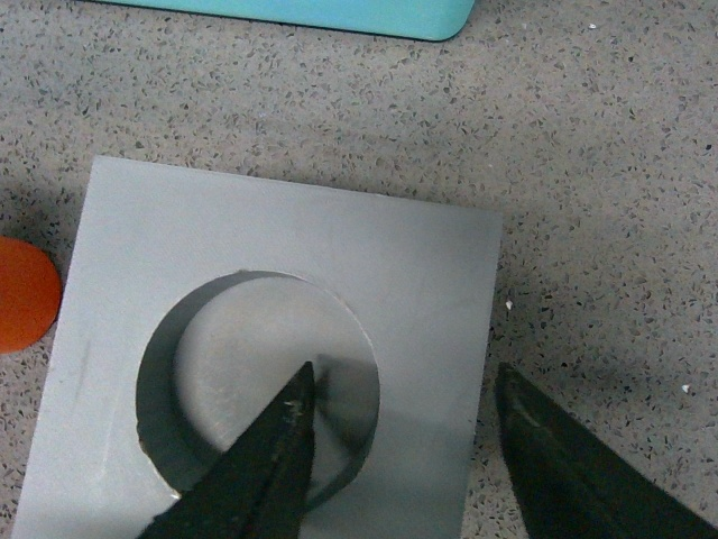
Which one is closer up, point (598, 113) or point (268, 348)?
[A] point (268, 348) [B] point (598, 113)
A
I want to know how far point (442, 302) is from the camera.
[A] 4.4 centimetres [B] 9.1 centimetres
B
Depth check: which is nearer the camera, point (219, 200) or point (551, 345)?
[A] point (551, 345) [B] point (219, 200)
B
Checking: how far is point (691, 142) from my camera right now?
[A] 4.5 centimetres [B] 8.8 centimetres [C] 2.3 centimetres [D] 17.4 centimetres
D
So how far away from us is point (21, 139) in this picture?
[A] 18.2 centimetres [B] 28.4 centimetres [C] 44.5 centimetres [D] 11.6 centimetres
A
